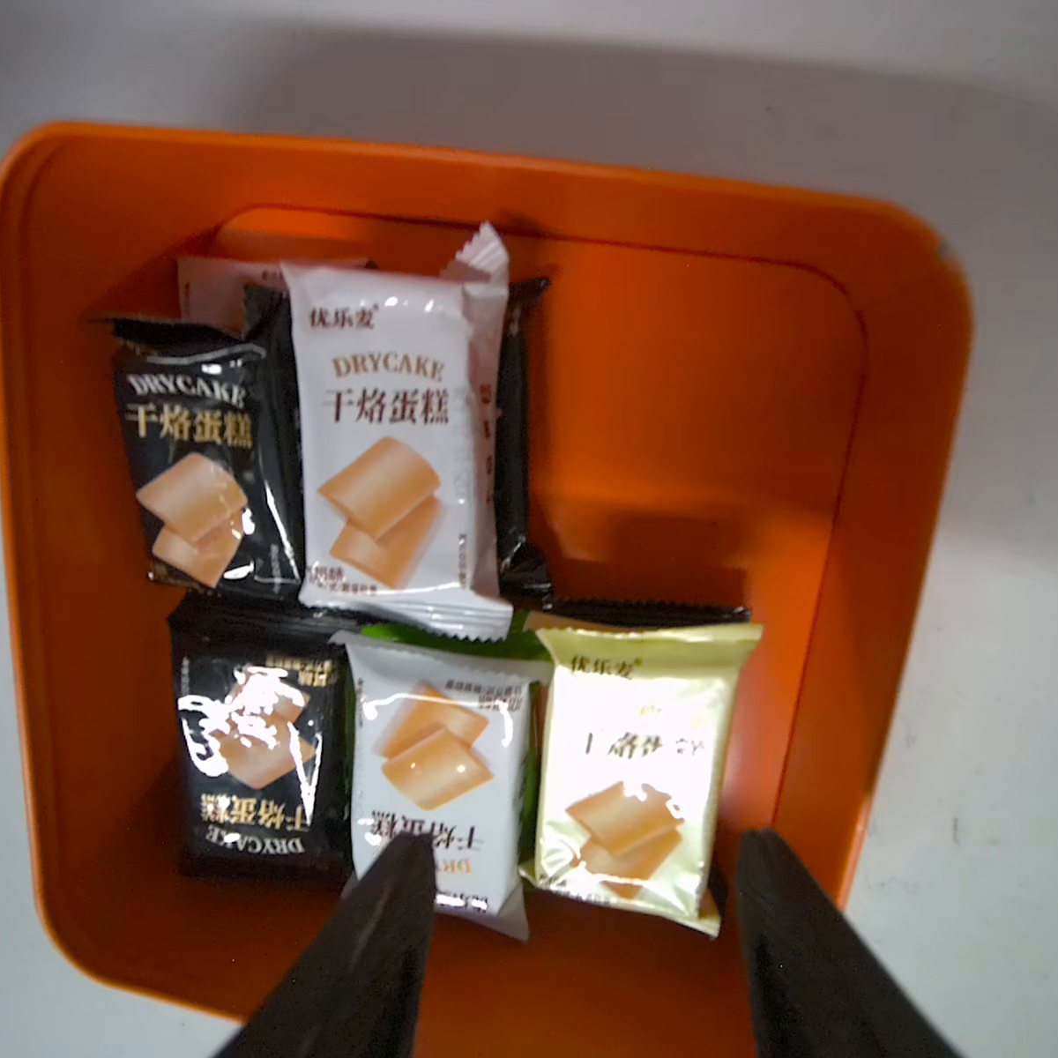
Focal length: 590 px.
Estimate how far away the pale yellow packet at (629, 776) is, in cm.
14.5
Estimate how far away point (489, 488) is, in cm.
14.6
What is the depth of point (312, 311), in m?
0.134
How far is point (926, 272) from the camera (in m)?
0.104
